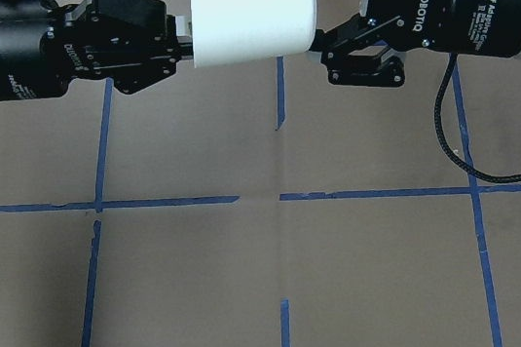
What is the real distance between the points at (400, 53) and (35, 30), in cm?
26.6
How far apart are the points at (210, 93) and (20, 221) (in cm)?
31.0
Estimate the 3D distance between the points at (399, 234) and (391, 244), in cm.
1.9
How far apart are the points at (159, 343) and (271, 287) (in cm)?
15.0
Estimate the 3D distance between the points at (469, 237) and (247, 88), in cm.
36.3
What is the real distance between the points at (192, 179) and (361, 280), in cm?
25.9
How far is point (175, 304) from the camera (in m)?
0.833
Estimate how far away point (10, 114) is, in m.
0.959
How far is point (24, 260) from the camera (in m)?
0.869
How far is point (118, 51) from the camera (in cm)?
48.9
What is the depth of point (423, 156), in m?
0.900
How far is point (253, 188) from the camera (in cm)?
89.6
